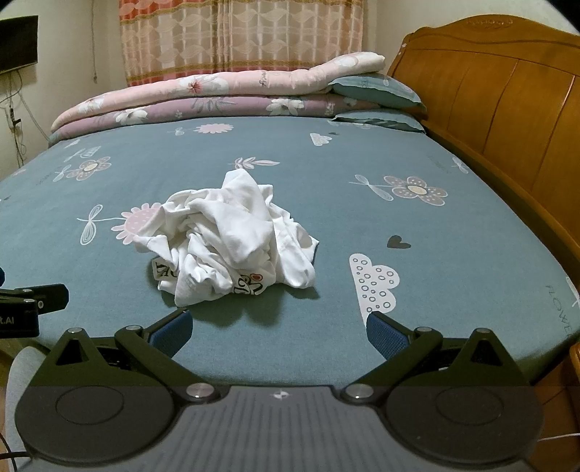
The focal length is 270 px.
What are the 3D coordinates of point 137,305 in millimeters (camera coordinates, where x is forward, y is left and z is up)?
(316, 188, -74)

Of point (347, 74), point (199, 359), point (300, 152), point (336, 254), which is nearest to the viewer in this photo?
point (199, 359)

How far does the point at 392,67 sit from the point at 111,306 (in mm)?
1972

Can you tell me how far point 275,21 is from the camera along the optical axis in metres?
1.832

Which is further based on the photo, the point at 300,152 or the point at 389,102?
the point at 389,102

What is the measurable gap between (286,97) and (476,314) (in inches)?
44.42

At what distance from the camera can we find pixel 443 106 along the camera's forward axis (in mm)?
880

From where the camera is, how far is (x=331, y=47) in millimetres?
1990

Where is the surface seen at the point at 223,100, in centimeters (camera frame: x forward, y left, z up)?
(107.6, 26.2, 67.5)

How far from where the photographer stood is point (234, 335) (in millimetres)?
295

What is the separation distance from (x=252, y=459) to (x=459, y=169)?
37.60 inches

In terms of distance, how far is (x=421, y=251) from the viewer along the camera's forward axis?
1.328 feet

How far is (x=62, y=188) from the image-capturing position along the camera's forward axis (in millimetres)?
591

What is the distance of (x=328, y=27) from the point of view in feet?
6.081

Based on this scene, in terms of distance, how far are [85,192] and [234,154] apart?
421 millimetres

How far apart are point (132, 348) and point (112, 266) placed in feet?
1.191

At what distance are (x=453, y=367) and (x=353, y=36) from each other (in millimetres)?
2736

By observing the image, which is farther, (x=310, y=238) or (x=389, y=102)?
(x=389, y=102)

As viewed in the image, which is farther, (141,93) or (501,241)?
(141,93)

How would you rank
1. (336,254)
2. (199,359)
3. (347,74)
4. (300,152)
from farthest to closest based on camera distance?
(347,74) > (300,152) > (336,254) > (199,359)

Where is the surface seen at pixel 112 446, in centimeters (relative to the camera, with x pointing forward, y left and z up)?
(3.3, 3.1, -3.6)

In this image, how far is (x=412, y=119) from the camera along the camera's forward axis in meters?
1.049

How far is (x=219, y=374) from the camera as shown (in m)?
0.257
